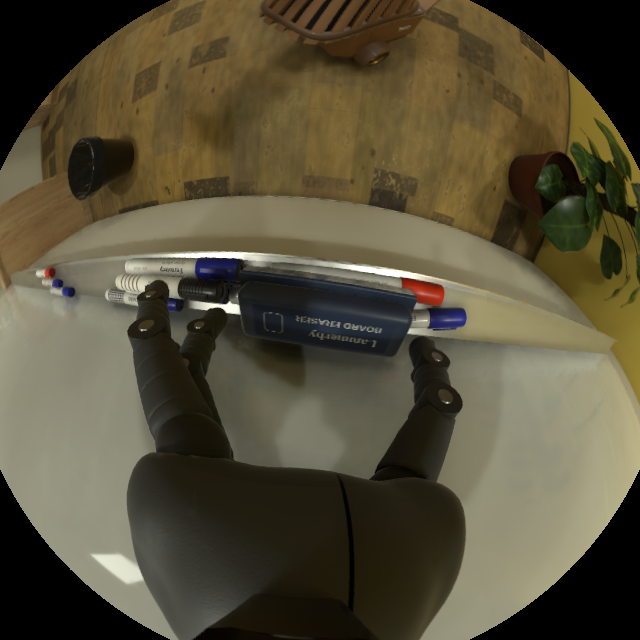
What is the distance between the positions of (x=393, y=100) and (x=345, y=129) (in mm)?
241

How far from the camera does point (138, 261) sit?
0.480 feet

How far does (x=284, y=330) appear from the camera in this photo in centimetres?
13.8

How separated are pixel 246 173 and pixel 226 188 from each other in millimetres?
115

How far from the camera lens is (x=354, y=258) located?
1.107 feet

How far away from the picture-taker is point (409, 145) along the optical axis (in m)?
0.582

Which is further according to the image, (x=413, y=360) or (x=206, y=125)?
(x=206, y=125)

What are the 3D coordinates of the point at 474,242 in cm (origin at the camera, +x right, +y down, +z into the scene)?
(62.4, -31.3, 66.1)

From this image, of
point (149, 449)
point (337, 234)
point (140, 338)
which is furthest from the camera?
point (337, 234)

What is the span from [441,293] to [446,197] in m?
0.874

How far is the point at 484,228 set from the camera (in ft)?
2.459

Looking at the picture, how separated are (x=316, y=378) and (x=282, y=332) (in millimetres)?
43

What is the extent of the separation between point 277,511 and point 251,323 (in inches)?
4.93

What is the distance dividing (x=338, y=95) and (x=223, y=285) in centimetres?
88.3

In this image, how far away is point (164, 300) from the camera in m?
0.088

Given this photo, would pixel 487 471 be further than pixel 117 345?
No

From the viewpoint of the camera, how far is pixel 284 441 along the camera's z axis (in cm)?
11.4

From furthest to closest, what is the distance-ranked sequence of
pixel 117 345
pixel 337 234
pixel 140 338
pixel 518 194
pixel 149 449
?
pixel 518 194 → pixel 337 234 → pixel 117 345 → pixel 149 449 → pixel 140 338

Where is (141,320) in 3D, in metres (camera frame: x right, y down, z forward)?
(-0.070, 0.000, 0.063)

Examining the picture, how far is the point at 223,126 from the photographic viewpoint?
0.550m

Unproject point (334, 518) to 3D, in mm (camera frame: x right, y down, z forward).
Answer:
(2, 29, 21)

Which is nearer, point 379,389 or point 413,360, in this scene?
point 413,360

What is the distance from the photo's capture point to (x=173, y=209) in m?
0.641
